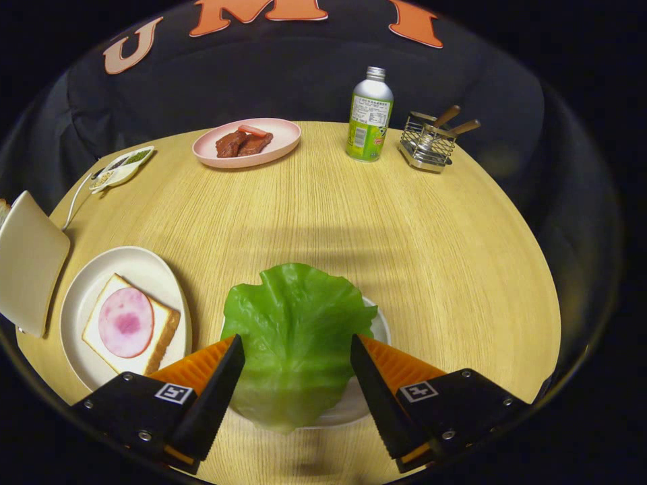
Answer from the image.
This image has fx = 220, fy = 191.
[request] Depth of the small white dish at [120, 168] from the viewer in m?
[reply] 0.324
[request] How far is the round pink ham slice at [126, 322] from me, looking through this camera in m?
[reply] 0.126
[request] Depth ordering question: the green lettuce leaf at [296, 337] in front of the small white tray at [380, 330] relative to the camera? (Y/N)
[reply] Y
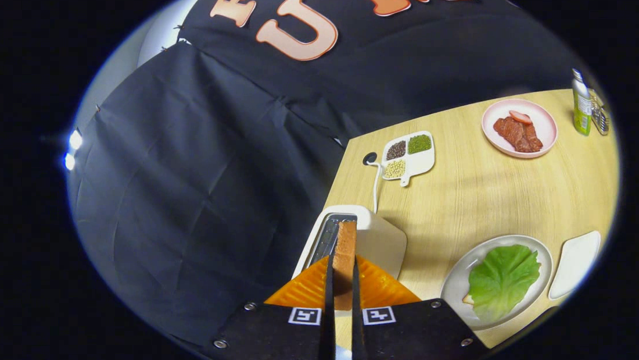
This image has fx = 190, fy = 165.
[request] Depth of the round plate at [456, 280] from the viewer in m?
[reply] 0.207
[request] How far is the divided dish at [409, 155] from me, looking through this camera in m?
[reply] 0.475
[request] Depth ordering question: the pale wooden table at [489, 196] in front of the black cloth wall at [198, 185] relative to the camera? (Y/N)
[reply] Y
